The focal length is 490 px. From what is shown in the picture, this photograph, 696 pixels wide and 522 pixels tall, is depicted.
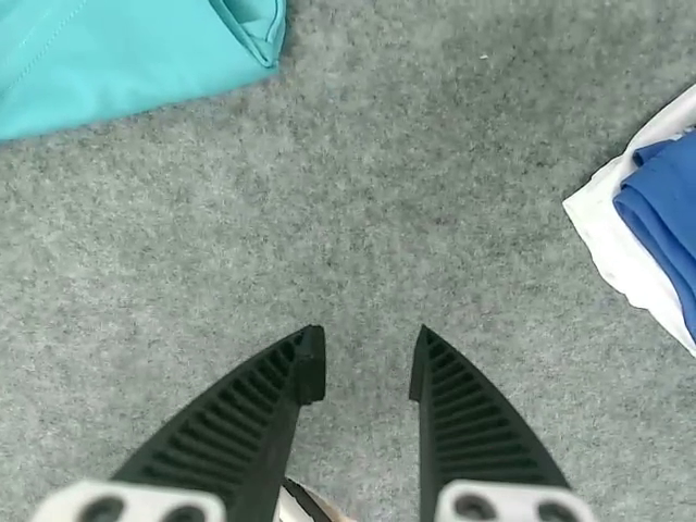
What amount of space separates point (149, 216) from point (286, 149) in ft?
0.234

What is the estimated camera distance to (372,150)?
22.9cm

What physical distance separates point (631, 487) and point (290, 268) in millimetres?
232

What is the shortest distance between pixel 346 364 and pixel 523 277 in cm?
10.0

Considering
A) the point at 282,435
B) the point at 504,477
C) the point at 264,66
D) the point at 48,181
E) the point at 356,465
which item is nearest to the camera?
the point at 504,477

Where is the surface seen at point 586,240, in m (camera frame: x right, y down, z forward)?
(0.112, -0.010, 0.241)

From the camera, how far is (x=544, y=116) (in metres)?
0.231

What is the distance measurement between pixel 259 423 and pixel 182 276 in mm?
157

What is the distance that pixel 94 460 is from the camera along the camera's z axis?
255 mm

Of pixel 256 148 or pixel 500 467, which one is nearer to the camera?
pixel 500 467

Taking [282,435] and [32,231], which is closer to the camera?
[282,435]

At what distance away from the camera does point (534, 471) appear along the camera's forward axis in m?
0.083

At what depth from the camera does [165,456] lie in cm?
8.4

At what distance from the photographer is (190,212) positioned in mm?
230

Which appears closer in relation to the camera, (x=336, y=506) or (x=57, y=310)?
(x=57, y=310)

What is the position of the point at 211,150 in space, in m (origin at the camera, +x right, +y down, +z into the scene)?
(-0.067, -0.051, 0.224)

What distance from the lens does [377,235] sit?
0.781ft

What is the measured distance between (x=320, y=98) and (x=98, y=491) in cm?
18.6

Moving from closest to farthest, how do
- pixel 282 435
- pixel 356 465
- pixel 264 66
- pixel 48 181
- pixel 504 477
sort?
pixel 504 477 → pixel 282 435 → pixel 264 66 → pixel 48 181 → pixel 356 465

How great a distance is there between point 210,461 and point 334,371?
6.70 inches

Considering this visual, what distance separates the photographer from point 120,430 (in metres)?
0.252

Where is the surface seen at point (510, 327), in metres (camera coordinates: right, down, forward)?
(0.078, 0.034, 0.254)

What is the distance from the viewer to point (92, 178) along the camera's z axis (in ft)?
0.735
